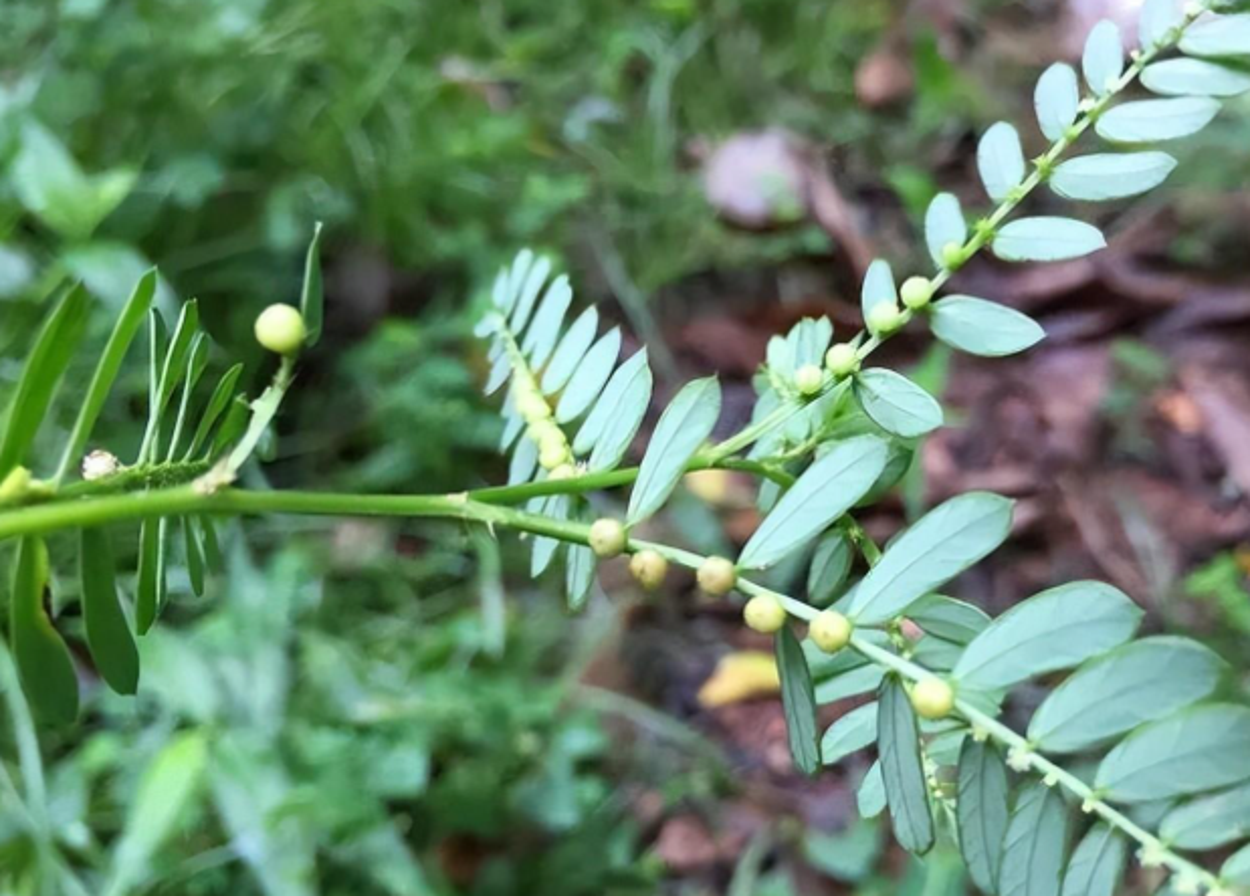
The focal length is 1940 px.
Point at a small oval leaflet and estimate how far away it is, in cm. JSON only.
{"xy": [1049, 634], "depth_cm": 12.7}
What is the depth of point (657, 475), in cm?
14.2
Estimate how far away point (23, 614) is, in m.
0.141
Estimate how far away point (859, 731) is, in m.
0.158
